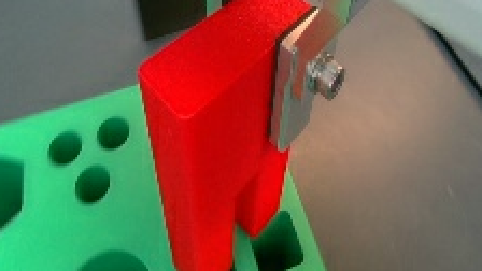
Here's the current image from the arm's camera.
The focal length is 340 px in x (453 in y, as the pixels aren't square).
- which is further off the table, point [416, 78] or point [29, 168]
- point [29, 168]
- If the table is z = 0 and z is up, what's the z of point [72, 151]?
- 1.4 inches
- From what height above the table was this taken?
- 9.0 inches
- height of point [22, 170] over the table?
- 1.7 inches
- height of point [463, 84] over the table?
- 0.0 inches
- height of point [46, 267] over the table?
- 2.0 inches
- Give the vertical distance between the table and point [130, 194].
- 2.0 inches
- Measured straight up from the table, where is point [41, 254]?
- 2.0 inches
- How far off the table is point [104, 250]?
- 2.0 inches
